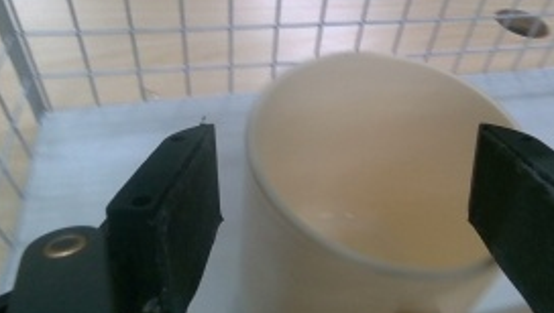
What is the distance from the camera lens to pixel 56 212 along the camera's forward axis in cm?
20.7

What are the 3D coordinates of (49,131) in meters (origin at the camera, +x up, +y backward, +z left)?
(0.014, -0.242, 0.121)

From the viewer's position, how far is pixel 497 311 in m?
0.202

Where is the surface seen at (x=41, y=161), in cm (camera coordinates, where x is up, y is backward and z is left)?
(-0.2, -22.7, 11.7)

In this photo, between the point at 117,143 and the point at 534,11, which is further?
the point at 534,11

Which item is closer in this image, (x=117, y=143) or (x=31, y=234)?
(x=31, y=234)

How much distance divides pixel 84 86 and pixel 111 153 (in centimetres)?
7.2

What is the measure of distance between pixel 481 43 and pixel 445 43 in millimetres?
34

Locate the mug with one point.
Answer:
(359, 220)

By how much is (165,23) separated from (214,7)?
45 mm

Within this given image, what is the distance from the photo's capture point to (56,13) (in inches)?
13.39

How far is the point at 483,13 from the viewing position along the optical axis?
39.2 cm

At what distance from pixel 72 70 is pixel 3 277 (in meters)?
0.151

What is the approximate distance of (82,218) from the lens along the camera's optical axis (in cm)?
20.5

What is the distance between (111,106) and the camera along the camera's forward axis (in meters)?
0.258

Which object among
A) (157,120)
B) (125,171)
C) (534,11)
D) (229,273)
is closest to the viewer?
(229,273)

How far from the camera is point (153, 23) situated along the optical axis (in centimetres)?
34.1

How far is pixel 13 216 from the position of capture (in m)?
0.213
